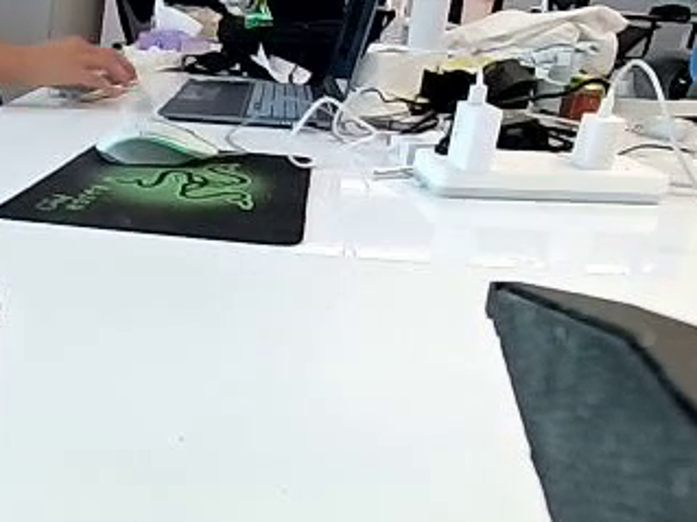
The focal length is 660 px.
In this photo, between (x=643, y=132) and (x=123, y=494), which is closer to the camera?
(x=123, y=494)

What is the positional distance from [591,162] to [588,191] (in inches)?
1.22

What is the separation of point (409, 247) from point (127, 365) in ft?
0.842

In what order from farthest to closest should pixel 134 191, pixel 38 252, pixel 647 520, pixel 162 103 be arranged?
pixel 162 103 > pixel 134 191 > pixel 38 252 > pixel 647 520

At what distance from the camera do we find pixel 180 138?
0.648 metres

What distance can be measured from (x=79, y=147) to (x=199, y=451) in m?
0.530

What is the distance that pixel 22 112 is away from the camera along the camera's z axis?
0.835 meters

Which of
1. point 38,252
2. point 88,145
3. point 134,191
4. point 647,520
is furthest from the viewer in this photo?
point 88,145

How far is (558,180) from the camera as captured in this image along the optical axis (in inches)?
26.05

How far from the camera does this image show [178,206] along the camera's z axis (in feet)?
1.752

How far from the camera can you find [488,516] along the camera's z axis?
0.814 feet

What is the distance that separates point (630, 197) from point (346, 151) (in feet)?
0.946

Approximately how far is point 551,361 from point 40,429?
22.8 centimetres

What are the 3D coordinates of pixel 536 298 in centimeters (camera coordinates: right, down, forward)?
(2.4, 0.5, 9.1)

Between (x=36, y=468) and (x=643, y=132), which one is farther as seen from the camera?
(x=643, y=132)

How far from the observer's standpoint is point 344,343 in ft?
1.153

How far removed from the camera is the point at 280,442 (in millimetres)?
268

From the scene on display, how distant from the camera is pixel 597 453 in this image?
0.077m

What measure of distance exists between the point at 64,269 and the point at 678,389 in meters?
0.386

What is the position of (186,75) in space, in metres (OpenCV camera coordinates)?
(-0.299, -0.346, 1.190)

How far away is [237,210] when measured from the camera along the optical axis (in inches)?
21.20

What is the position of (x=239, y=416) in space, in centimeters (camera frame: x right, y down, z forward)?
(-4.7, 6.7, 27.9)
